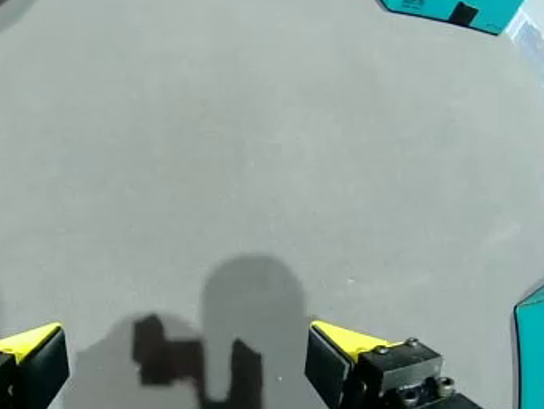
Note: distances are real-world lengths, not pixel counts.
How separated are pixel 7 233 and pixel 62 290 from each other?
7.1 cm

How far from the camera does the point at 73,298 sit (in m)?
0.20

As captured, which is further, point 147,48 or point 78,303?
point 147,48

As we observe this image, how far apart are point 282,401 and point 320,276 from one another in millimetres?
96

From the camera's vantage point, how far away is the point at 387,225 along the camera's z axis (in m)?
0.28

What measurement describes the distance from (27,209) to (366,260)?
0.897ft

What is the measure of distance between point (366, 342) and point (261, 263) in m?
0.15

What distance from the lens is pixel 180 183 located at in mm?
250

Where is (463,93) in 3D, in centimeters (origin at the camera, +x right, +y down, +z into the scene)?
(25.8, -13.9, 37.2)

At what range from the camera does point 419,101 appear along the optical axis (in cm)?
34.1

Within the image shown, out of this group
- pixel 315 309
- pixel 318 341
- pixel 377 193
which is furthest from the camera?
pixel 377 193

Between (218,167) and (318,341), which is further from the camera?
(218,167)

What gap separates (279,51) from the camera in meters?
0.32

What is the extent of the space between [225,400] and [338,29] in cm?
38.9

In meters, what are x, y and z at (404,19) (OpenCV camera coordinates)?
(0.205, -0.254, 0.405)

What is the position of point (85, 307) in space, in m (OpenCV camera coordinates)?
(-0.127, 0.074, 0.202)

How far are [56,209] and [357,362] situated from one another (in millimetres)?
237

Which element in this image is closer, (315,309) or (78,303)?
(78,303)

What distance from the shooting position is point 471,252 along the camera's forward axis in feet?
0.94

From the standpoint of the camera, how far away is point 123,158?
24.8 centimetres

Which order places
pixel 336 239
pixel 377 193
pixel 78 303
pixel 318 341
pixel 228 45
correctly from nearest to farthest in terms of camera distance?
pixel 318 341, pixel 78 303, pixel 336 239, pixel 377 193, pixel 228 45

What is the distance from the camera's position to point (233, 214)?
0.25 meters

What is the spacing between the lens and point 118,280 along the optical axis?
0.21 meters
